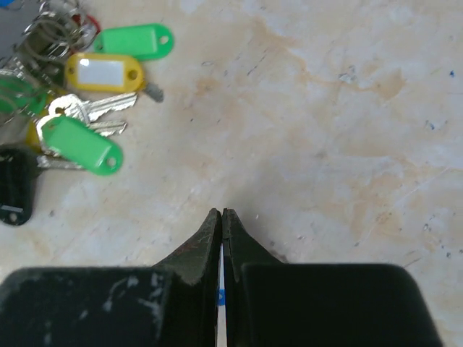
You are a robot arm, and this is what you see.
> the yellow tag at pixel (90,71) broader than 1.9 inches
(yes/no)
no
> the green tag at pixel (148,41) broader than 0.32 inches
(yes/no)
yes
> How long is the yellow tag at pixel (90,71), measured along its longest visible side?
about 1.9 inches
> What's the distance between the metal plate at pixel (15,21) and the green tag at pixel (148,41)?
about 2.9 inches
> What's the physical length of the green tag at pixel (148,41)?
about 1.9 inches
